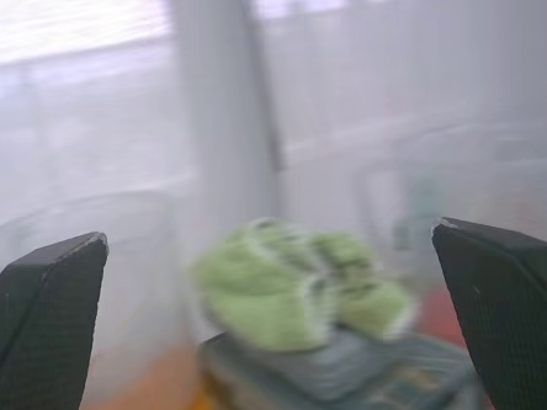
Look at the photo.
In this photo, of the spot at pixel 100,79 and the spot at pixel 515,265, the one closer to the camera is the spot at pixel 515,265.
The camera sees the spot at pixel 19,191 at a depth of 19.9 inches.
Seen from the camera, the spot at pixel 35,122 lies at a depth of 19.9 inches.
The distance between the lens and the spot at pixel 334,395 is 15.3 inches.
